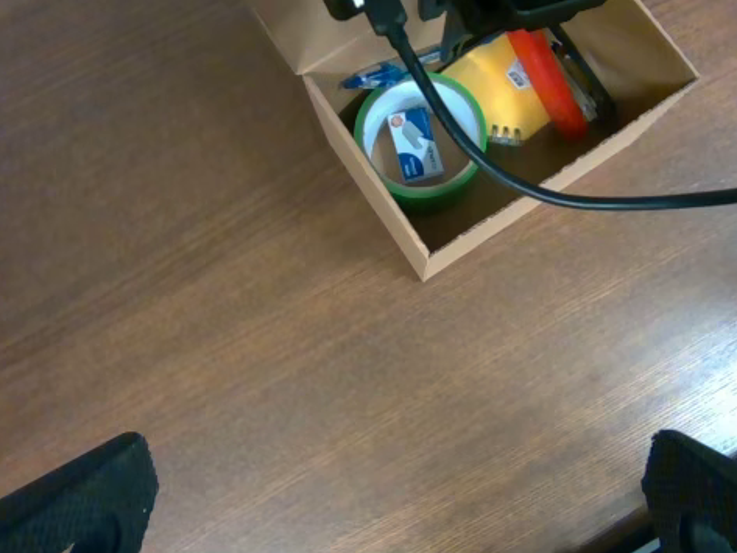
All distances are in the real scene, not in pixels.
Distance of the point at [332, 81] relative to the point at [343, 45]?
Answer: My estimate is 1.1 inches.
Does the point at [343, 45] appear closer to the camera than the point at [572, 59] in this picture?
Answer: yes
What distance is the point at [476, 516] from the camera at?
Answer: It's 13.9 inches away.
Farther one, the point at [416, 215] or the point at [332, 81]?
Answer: It would be the point at [416, 215].
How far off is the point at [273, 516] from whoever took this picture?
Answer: It's about 14.5 inches away.
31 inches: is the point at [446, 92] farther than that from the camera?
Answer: no
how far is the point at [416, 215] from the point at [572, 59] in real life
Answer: Around 6.3 inches.
